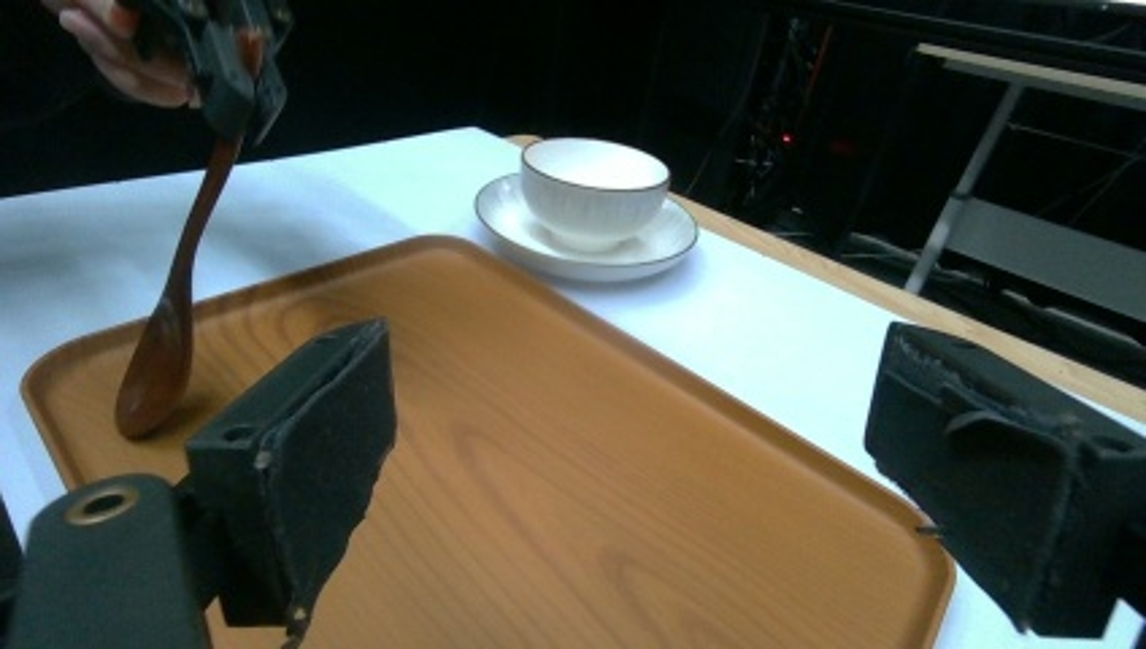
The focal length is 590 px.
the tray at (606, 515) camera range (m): 0.26
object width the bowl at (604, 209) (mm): 104
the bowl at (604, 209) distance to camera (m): 0.41
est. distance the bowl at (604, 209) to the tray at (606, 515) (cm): 22
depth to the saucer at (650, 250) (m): 0.46
